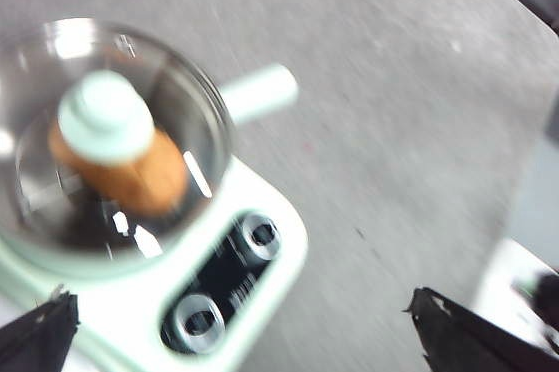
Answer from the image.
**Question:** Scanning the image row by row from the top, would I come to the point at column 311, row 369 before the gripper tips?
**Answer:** No.

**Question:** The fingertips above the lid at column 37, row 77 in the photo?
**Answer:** No.

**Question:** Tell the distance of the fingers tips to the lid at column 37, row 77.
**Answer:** 8.7 in from the fingertips.

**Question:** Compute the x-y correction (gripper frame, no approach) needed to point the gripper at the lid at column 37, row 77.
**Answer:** Go 5.0 in to the left and 1.6 in up.

